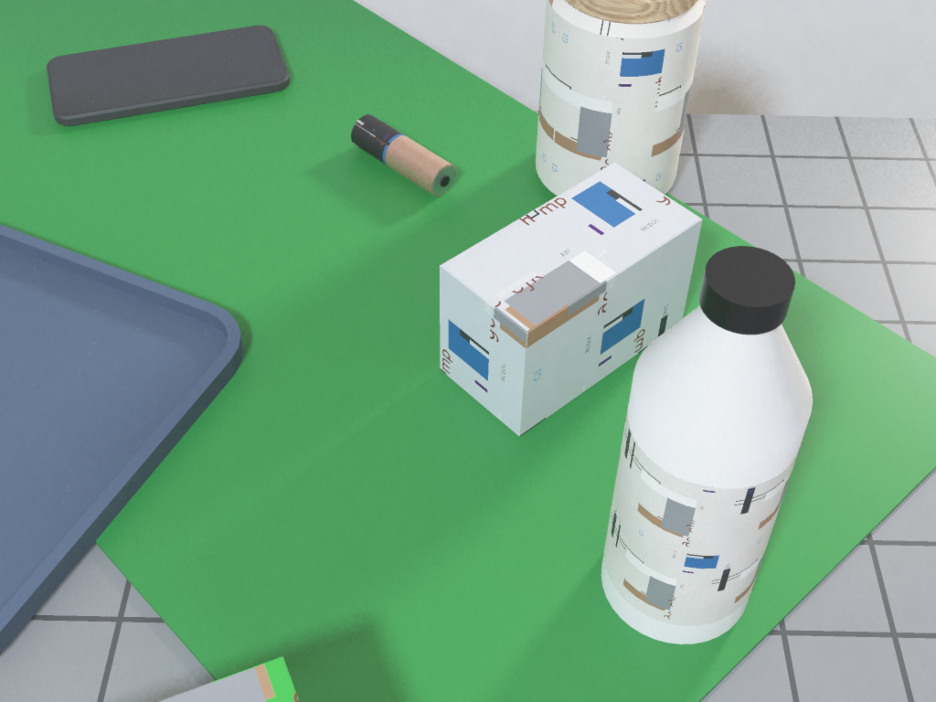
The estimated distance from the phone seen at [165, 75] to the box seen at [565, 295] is 36.7 cm.
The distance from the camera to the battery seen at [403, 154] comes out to 71.7 cm.
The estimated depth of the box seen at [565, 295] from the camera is 55.8 cm.
